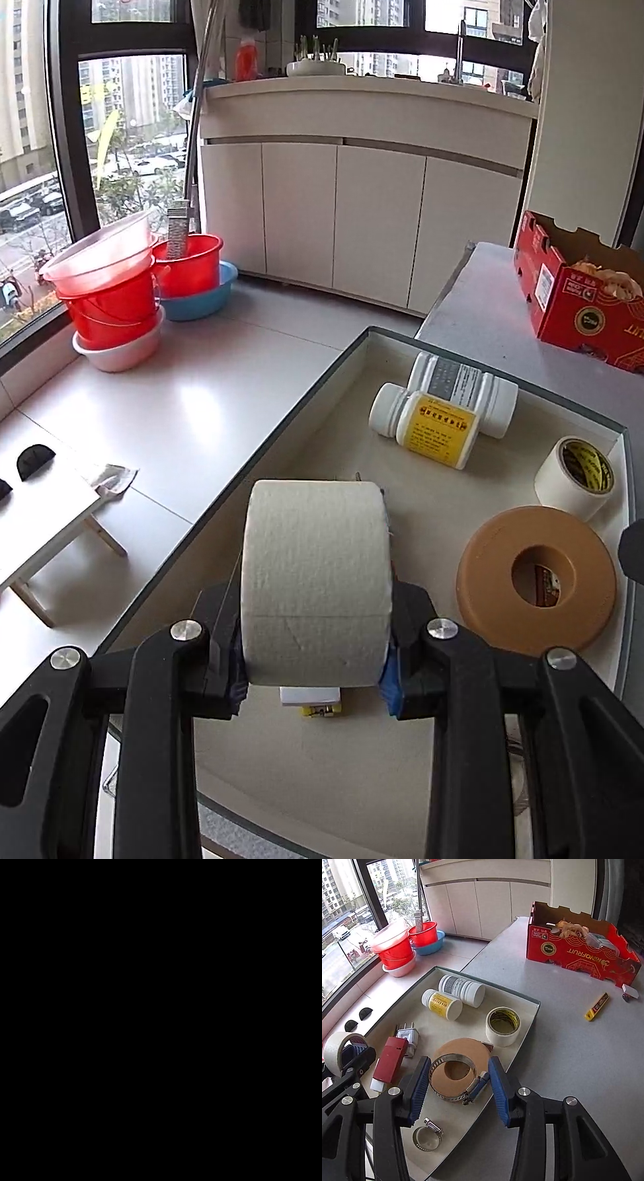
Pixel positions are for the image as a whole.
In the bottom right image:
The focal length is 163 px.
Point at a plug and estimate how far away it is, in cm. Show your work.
Position in the image: (408, 1038)
Opposite edges: (404, 1028), (414, 1052)
Span in the image = √((414 - 404)² + (1052 - 1028)²) = 26 px
Physical span ≈ 3.9 cm
Depth = focal length × physical span / span in the image = 163 × 3.9 / 26 = 24.4 cm
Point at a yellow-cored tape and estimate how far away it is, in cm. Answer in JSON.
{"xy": [503, 1025], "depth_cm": 23.6}
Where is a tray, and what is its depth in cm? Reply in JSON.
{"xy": [530, 1007], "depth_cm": 23.0}
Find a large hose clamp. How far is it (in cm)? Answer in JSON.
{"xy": [458, 1081], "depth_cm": 17.4}
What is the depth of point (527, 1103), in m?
0.065
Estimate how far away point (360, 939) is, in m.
1.139
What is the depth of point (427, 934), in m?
1.277
